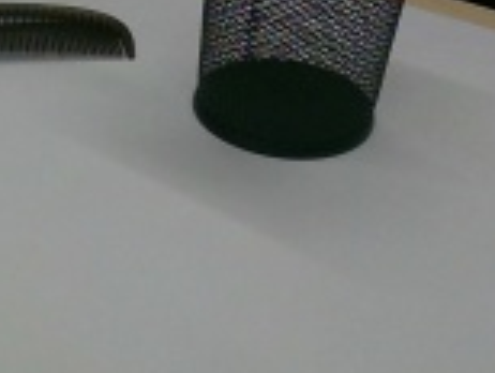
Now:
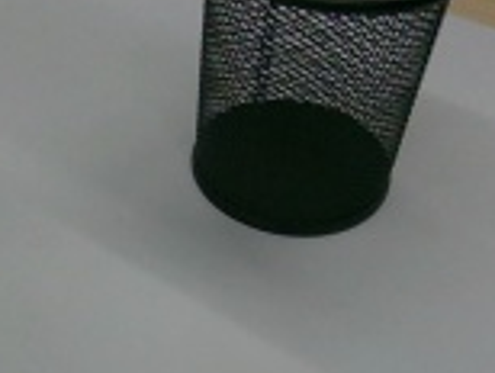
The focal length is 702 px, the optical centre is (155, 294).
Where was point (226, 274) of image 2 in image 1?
[223, 188]
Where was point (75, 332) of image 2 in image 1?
[82, 225]
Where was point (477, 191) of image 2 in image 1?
[454, 137]
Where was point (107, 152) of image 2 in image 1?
[116, 97]
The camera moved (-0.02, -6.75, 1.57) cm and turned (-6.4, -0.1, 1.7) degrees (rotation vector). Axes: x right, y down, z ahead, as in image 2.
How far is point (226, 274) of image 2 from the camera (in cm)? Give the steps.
Same point in image 1: (223, 188)
Lens distortion: small
With the camera's turn undone = (223, 188) rotated by (6.4, 0.1, -1.7) degrees = (221, 104)
Disparity in y = 104 - 274 = -170 px
Pixels from centre = 104 - 294 = -190 px
Depth = (focal length × move down - pixels from centre × move ahead) / disparity = (702 × (-6.75) - (-190) × 1.57) / (-170) = (-4738.5 - (-298.3)) / (-170) = -4440.2 / (-170) = 26.1 cm
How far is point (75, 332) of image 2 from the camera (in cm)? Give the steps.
Same point in image 1: (82, 225)
Lens distortion: small
With the camera's turn undone = (82, 225) rotated by (6.4, 0.1, -1.7) degrees = (79, 147)
Disparity in y = 147 - 332 = -185 px
Pixels from centre = 147 - 294 = -147 px
Depth = (focal length × move down - pixels from centre × move ahead) / disparity = (702 × (-6.75) - (-147) × 1.57) / (-185) = (-4738.5 - (-230.79)) / (-185) = -4507.71 / (-185) = 24.4 cm
